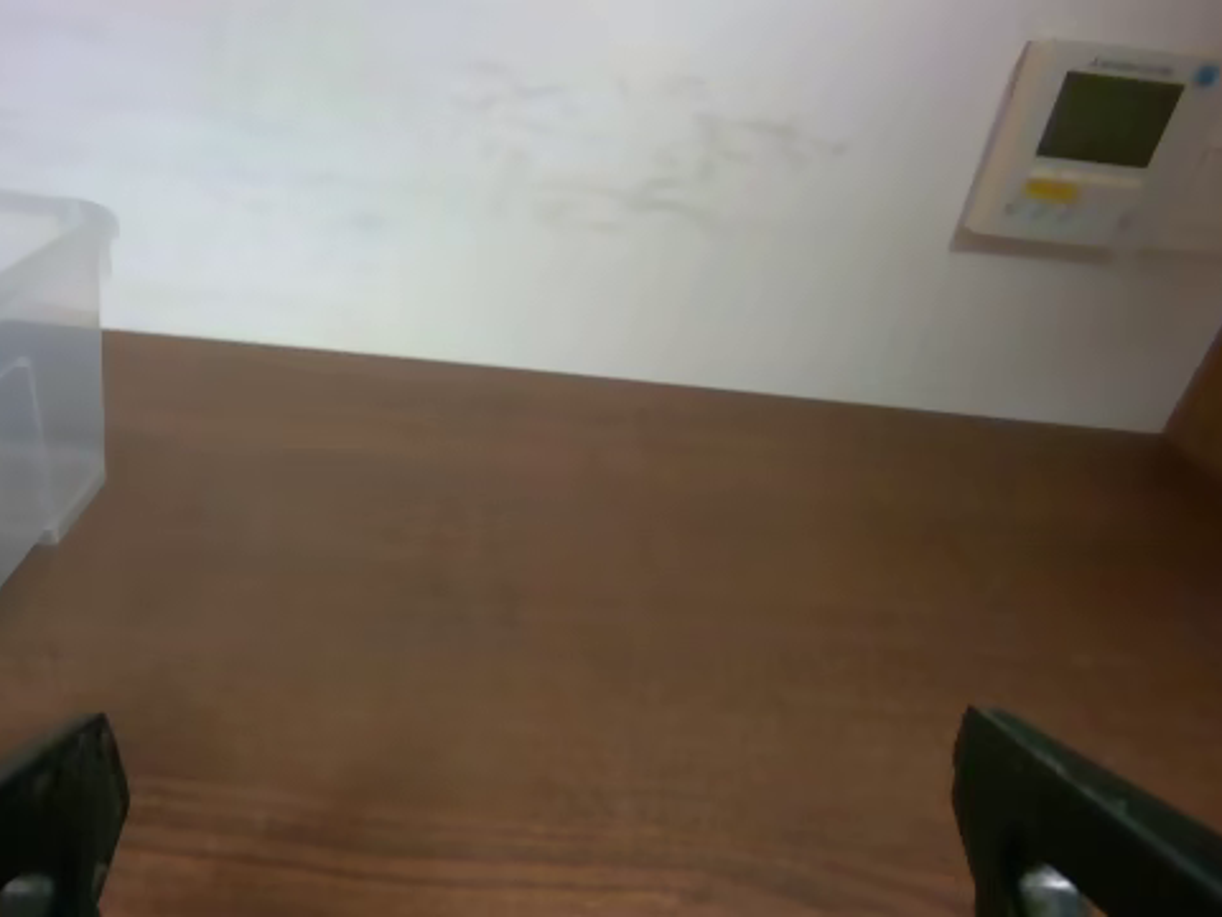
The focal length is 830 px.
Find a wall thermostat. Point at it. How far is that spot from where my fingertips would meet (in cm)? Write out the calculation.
Where the fingertips would meet: at (517, 759), depth: about 9.5 cm
Wall thermostat: at (1101, 136), depth: about 52.5 cm
Ahead = object depth - fingertip depth = 52.5 - 9.5 = 43.0 cm
Right of the fingertips: about 37.4 cm
Down from the fingertips: about -24.0 cm
Total distance = sqrt(ahead^2 + right^2 + down^2) = sqrt(43.0^2 + 37.4^2 + (-24.0)^2) = 61.8 cm
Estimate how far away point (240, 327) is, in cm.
60.4
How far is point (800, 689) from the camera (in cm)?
35.7
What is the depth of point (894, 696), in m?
0.361
